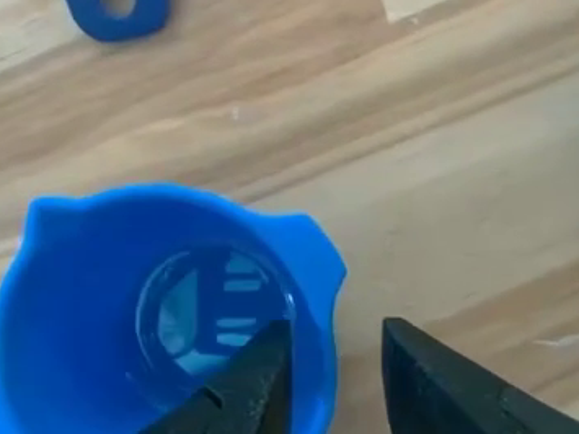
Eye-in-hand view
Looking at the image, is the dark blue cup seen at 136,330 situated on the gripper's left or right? Should be left.
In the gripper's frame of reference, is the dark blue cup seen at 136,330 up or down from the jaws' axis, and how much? Shift 0.8in down.
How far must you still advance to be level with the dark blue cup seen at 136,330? 1.6in ahead.
